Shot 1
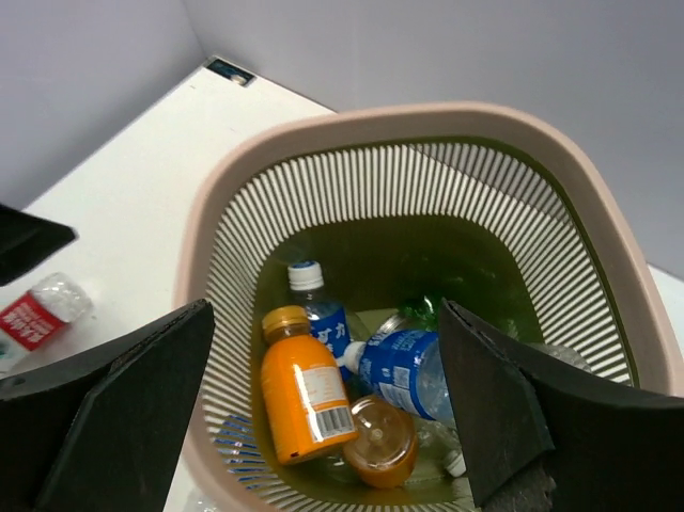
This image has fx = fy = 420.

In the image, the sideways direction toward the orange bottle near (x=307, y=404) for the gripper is left.
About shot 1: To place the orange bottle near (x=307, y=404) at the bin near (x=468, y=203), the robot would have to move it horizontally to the right in the image.
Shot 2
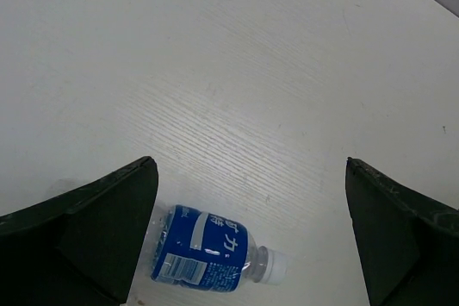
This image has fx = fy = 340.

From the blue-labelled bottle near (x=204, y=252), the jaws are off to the right as seen in the photo.
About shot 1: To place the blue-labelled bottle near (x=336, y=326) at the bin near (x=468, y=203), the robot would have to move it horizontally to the right in the image.
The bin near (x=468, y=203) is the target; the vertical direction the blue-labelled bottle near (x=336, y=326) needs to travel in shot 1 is up.
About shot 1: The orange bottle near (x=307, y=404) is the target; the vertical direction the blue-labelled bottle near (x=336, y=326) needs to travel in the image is down.
